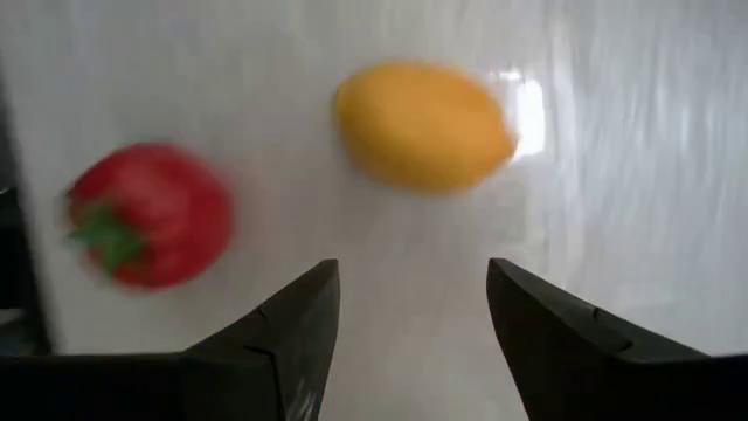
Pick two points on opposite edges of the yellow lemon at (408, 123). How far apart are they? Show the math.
Real size ≈ 8.9 cm
Opposite edges: (334, 107), (515, 147)
Size in the image = √((515 − 334)² + (147 − 107)²) = 185 px
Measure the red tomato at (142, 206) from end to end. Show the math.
Real size ≈ 6.2 cm
Opposite edges: (101, 160), (201, 272)
Size in the image = √((201 − 101)² + (272 − 160)²) = 150 px
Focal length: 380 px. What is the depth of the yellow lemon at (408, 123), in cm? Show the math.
Distance = focal length × real size ÷ size in the image = 380 × 8.9 ÷ 185 = 18.3 cm
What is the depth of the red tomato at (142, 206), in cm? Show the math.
Distance = focal length × real size ÷ size in the image = 380 × 6.2 ÷ 150 = 15.7 cm
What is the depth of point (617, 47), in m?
0.17
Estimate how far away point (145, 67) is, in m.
0.20
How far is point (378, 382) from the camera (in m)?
0.22
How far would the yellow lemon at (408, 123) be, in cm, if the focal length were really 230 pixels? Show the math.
Distance = focal length × real size ÷ size in the image = 230 × 8.9 ÷ 185 = 11.1 cm
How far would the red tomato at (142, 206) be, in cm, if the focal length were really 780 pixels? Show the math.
Distance = focal length × real size ÷ size in the image = 780 × 6.2 ÷ 150 = 32.2 cm
